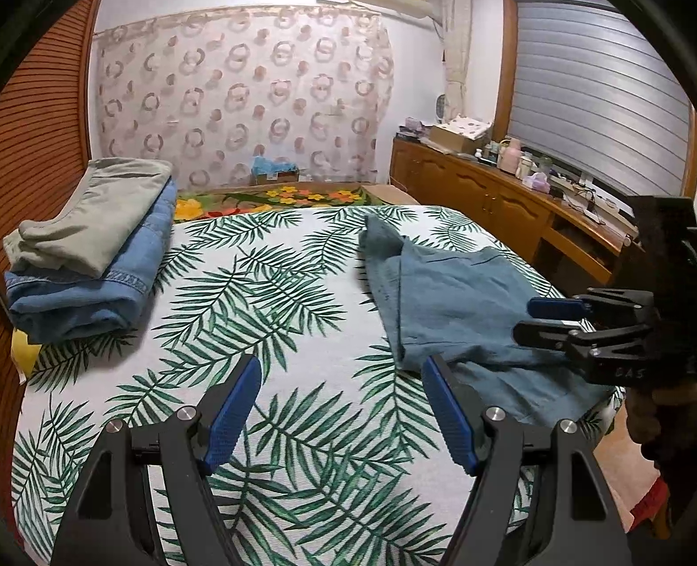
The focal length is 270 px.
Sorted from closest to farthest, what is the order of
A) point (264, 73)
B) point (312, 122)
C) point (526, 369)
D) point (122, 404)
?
point (122, 404)
point (526, 369)
point (264, 73)
point (312, 122)

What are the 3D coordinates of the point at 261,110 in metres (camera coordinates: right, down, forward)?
(-0.608, -1.238, 1.608)

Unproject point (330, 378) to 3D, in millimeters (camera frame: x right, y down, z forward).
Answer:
(-13, 69, 191)

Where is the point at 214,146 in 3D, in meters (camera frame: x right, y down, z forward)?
(-0.948, -0.993, 1.629)

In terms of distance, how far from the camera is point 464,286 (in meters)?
0.285

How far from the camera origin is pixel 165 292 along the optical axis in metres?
0.241

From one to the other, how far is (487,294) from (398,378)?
0.160m

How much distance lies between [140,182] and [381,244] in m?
0.302

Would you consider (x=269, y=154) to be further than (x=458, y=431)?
Yes

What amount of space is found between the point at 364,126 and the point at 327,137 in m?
0.311

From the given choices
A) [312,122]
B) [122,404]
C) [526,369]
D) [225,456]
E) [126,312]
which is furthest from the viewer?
[312,122]

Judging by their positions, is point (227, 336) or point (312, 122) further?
point (312, 122)

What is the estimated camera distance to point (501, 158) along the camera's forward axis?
1.463 metres

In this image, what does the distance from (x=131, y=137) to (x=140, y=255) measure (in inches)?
79.90

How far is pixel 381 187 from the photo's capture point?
59.98 inches

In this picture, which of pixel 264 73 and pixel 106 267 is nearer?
pixel 106 267

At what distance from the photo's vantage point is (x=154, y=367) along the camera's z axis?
0.170 m

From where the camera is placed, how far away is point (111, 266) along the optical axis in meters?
0.164

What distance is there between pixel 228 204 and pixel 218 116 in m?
0.983

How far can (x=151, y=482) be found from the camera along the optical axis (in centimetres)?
10.0

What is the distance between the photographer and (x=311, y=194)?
4.205 feet

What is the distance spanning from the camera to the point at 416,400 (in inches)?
7.13

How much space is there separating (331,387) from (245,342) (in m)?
0.079
